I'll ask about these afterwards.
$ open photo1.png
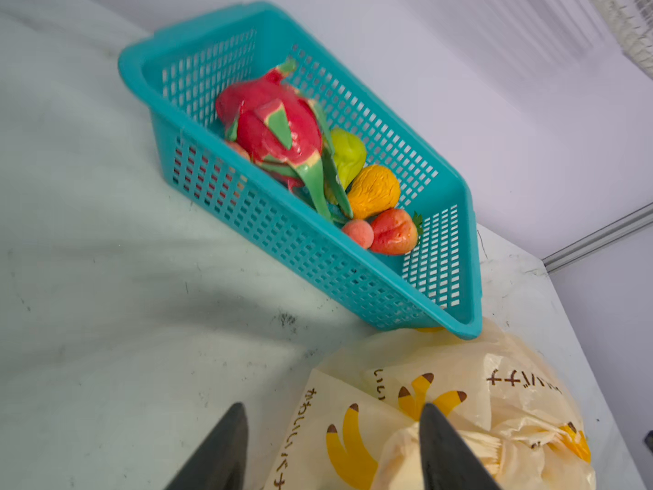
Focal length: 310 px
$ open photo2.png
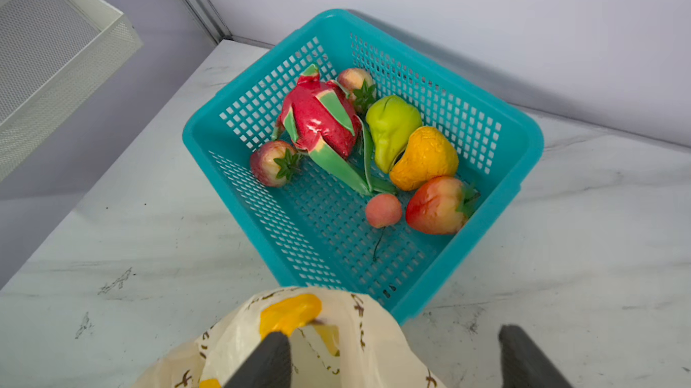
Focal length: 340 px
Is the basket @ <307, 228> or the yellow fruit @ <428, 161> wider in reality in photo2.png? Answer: The basket.
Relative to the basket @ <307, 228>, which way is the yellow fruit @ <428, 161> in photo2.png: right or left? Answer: Right.
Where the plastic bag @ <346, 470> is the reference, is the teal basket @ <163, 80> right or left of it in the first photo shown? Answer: Left.
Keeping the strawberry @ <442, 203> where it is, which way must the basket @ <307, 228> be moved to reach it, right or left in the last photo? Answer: Right.
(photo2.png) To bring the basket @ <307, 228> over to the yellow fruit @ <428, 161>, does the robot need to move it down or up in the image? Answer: Up.
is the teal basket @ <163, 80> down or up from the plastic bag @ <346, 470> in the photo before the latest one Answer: Up.
